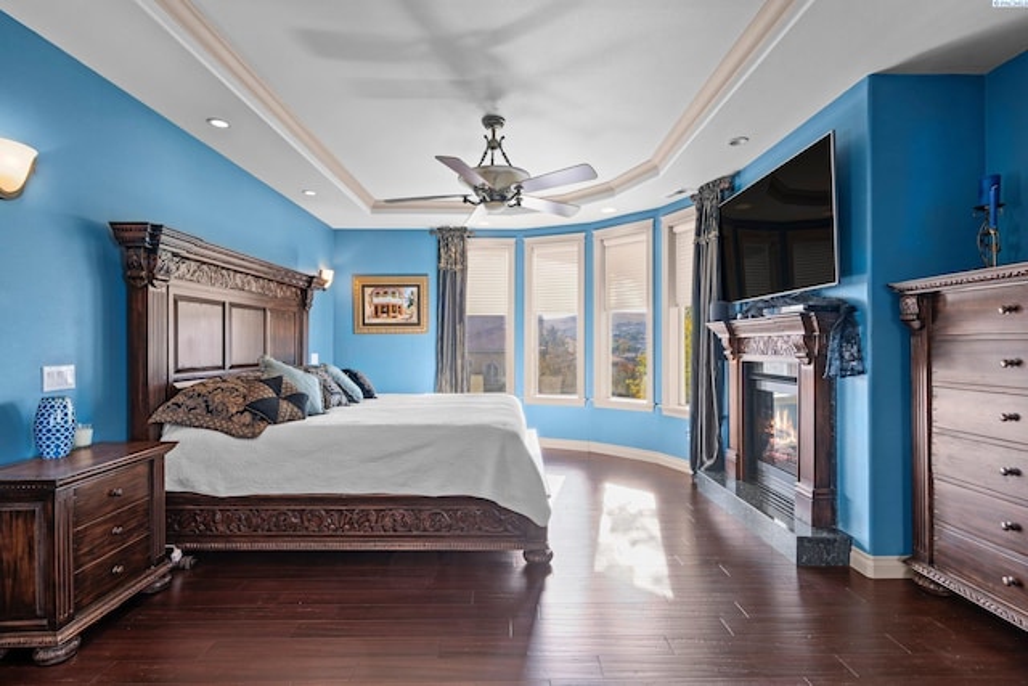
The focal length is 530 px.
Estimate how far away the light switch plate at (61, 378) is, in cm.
252.3
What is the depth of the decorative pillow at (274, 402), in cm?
323.8
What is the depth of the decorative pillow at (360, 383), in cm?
486.3
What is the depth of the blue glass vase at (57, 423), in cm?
231.6
